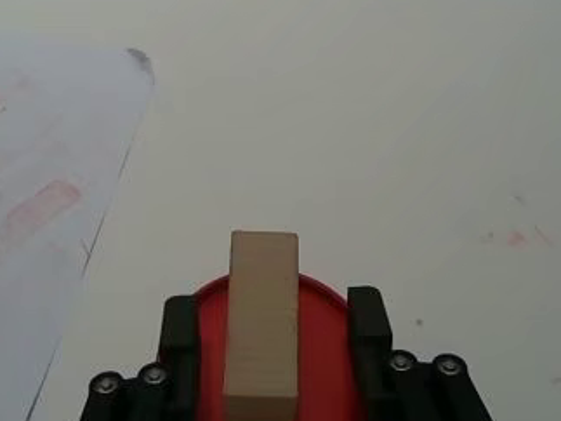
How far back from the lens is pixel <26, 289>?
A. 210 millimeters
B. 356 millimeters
A.
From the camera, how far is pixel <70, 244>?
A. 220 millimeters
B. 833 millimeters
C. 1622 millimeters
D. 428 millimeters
A.
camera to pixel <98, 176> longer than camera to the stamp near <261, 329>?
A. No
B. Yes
B.
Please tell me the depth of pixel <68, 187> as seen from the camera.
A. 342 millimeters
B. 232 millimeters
B.
